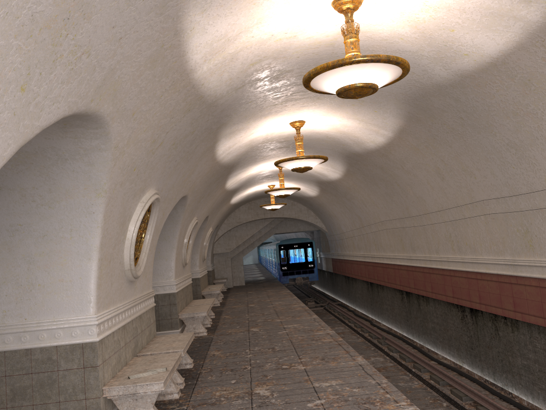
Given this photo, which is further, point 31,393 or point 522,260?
point 522,260

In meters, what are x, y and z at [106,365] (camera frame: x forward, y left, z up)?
(5.51, 1.73, -1.67)

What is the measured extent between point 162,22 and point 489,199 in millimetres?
6209

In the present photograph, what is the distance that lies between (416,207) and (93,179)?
320 inches

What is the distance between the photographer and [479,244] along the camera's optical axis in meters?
9.04

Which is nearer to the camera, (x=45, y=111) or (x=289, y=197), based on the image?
(x=45, y=111)

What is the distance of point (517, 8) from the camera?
466cm

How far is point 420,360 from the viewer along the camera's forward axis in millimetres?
10958

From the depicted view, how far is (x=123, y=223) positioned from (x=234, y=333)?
5.78 meters

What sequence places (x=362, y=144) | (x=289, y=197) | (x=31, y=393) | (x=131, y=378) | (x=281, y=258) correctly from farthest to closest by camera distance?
1. (x=281, y=258)
2. (x=289, y=197)
3. (x=362, y=144)
4. (x=131, y=378)
5. (x=31, y=393)

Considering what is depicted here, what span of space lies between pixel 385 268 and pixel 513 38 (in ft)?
35.9

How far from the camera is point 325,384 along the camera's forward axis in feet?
21.3

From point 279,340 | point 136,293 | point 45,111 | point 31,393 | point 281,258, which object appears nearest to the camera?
point 45,111

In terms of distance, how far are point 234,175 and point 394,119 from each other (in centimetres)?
577

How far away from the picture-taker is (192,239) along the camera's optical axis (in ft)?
44.2

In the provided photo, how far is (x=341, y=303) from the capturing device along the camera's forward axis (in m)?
23.3

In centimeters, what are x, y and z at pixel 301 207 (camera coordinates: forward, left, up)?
(2415, -132, -12)

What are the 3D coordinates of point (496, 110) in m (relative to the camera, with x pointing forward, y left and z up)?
(6.48, -2.77, 1.17)

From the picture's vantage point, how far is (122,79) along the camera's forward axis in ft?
13.0

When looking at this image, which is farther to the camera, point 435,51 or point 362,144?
point 362,144

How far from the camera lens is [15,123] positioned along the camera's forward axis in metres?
2.90

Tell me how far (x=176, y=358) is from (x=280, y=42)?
390 centimetres

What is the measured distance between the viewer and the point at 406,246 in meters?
13.1
